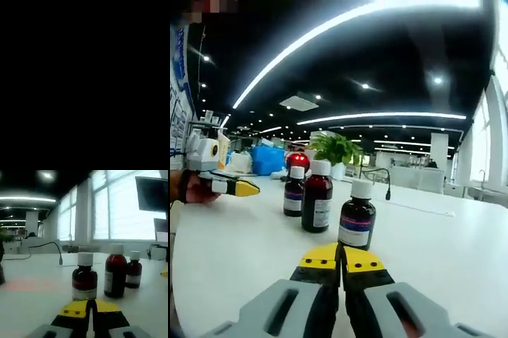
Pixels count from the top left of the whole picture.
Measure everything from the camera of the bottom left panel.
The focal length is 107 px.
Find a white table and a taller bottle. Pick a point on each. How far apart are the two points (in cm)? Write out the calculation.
White table: pixel (14, 308), depth ≈ 15.2 cm
Taller bottle: pixel (115, 277), depth ≈ 21.0 cm
Offset in the image plane ≈ 20.7 cm
Depth offset = 21.0 - 15.2 = 5.8 cm
Total distance = sqrt(offset in the image plane^2 + depth offset^2) = sqrt(20.7^2 + 5.8^2) = 21.5 cm
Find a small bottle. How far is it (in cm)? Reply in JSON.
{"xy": [133, 269], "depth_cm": 25.3}
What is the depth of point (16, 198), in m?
2.662
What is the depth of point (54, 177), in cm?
229.9
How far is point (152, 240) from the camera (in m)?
1.198
